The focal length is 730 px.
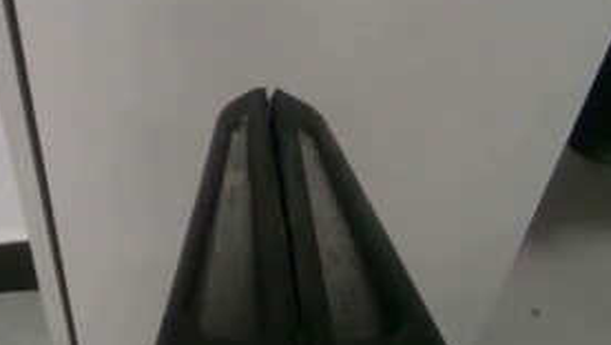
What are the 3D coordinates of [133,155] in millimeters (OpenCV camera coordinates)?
(-68, -7, 280)

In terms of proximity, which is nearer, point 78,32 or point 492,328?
point 78,32

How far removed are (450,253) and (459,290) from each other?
3.6cm

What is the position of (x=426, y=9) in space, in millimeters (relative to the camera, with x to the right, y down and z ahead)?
(44, -60, 272)

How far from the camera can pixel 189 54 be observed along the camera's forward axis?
254mm

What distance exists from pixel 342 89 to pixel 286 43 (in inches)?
1.36

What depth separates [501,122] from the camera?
329 millimetres

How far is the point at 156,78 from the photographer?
25.7cm

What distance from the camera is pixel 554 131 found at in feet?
1.123

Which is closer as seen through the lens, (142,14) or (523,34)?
(142,14)

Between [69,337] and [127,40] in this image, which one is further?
[69,337]

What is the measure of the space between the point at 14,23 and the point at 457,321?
0.305 m

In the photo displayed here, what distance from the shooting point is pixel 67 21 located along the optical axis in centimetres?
23.0

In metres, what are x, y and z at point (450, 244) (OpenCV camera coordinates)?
(0.072, 0.036, 0.381)

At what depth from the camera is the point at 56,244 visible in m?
0.303

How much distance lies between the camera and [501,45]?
29.6 cm

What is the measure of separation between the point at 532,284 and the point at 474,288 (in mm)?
264

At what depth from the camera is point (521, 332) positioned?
0.623 metres

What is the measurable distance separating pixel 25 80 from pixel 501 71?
18.9 cm

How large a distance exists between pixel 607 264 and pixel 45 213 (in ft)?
1.792

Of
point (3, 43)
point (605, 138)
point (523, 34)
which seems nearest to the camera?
point (3, 43)

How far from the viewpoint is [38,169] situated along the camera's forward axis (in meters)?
0.269

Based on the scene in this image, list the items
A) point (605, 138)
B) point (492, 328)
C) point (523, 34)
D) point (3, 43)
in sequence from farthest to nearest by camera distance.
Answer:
point (492, 328)
point (605, 138)
point (523, 34)
point (3, 43)
